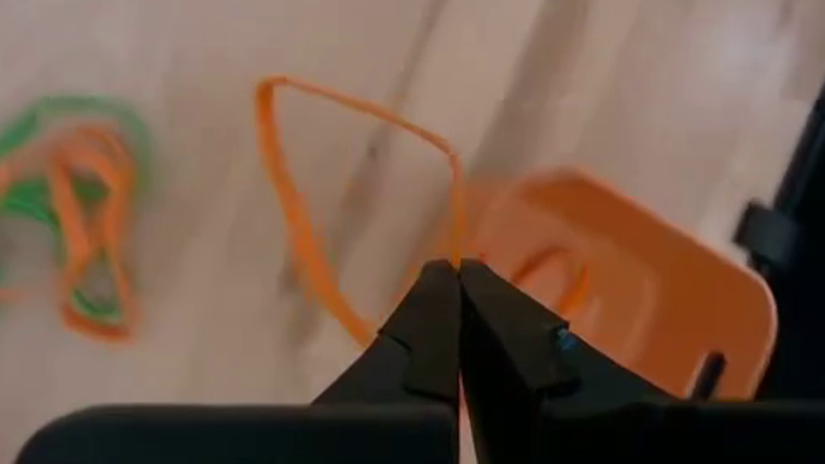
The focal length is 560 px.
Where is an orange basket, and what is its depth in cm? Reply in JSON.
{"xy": [652, 284], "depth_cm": 28.0}
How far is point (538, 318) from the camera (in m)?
0.077
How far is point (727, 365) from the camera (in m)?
0.247
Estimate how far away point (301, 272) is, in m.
0.223
